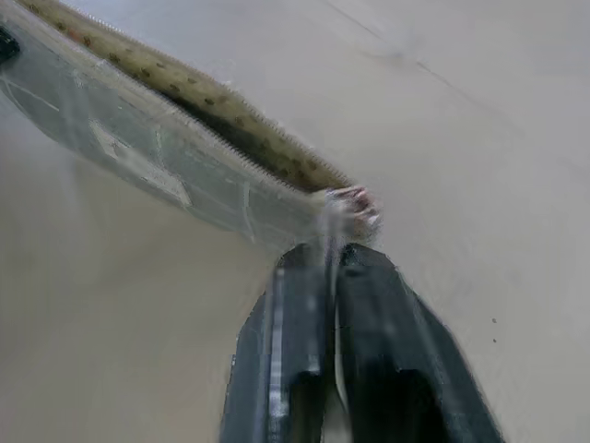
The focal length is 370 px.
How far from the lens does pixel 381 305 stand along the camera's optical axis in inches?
2.59

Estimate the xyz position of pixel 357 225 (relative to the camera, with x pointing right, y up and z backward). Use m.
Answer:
(0.017, -0.001, -0.090)

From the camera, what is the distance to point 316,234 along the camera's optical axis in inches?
3.53

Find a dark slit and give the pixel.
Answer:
(231,129)

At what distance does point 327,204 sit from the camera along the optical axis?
0.090 metres

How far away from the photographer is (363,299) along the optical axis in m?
0.067

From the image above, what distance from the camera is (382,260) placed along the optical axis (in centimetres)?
8.0

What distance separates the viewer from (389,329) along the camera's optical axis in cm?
6.2

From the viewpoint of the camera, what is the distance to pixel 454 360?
62 mm

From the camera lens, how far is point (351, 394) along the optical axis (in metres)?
0.062

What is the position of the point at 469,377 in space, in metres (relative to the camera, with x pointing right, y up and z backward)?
(0.030, -0.026, -0.061)
